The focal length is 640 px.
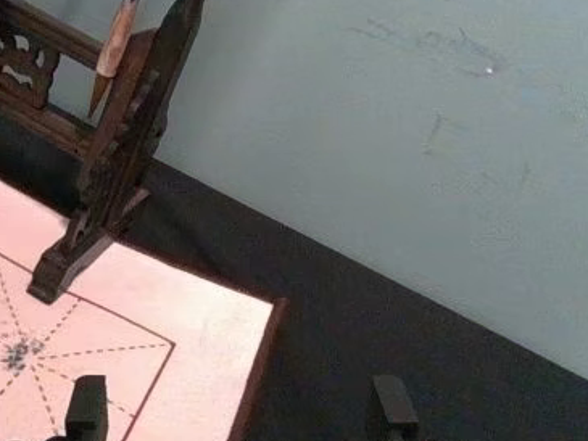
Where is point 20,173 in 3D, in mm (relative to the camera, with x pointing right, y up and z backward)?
(-157, 27, -347)

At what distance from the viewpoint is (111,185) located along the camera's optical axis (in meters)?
0.29

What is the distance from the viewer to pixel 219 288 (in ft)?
1.13

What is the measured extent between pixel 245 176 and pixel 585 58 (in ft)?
0.70

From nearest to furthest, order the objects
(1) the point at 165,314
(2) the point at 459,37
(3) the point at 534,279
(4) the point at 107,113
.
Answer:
(4) the point at 107,113 < (1) the point at 165,314 < (2) the point at 459,37 < (3) the point at 534,279

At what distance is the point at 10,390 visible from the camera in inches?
9.35

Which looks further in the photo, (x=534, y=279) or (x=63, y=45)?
(x=534, y=279)

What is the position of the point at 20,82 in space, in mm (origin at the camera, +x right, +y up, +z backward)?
(-137, 69, -301)

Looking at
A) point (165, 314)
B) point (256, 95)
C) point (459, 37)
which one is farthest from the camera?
point (256, 95)

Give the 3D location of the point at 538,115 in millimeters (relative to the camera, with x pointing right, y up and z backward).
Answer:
(144, 63, -397)

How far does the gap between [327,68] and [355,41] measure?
23 mm

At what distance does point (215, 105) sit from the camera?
41.8cm

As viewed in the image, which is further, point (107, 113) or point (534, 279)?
point (534, 279)

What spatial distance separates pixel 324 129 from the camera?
0.42 metres

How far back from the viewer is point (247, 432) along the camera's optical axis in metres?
0.28

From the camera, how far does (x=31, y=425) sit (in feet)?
0.76

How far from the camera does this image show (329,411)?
0.31 m

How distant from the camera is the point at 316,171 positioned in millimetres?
428

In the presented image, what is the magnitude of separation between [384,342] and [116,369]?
16.9 centimetres

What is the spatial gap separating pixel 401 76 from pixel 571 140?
10.7 centimetres

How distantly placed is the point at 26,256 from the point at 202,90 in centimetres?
17.0

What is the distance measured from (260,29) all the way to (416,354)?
21.9 cm

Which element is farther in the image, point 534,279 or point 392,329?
point 534,279
